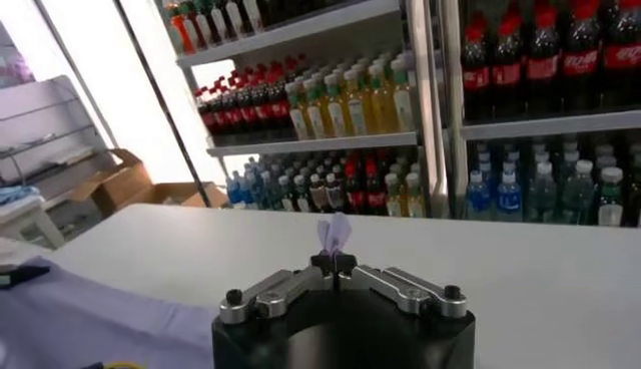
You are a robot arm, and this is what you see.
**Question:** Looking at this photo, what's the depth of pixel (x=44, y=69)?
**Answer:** 273.5 centimeters

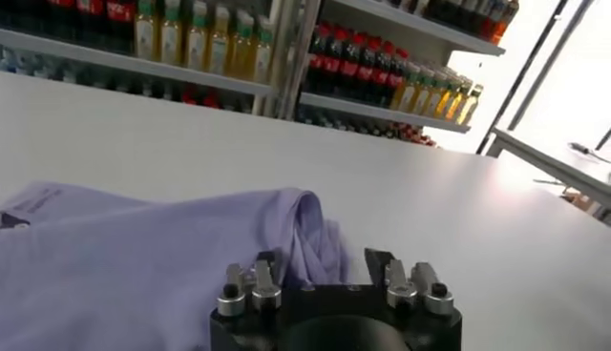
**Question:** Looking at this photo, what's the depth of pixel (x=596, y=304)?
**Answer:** 38.1 centimeters

